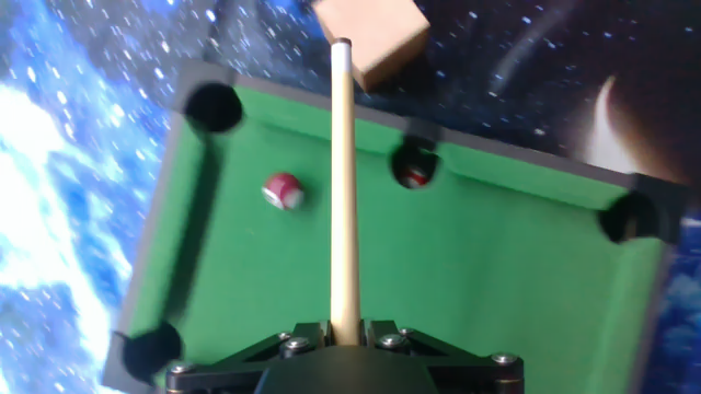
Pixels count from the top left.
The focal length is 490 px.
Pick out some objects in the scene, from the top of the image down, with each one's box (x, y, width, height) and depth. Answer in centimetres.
brown cardboard box: [313, 0, 116, 91], 34.1 cm
green mini pool table: [104, 60, 581, 334], 33.8 cm
red and white ball: [403, 166, 25, 22], 36.3 cm
red and white ball: [263, 173, 40, 37], 32.6 cm

